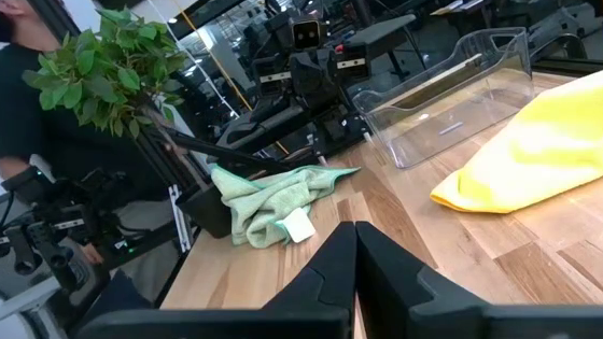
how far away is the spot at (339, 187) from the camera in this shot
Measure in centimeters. 60.4 centimeters
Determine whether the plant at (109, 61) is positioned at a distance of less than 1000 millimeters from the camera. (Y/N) Y
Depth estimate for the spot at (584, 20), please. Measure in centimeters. 267.5 centimeters
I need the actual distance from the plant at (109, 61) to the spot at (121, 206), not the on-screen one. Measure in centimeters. 46.8 centimeters
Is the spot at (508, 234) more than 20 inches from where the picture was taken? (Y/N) N
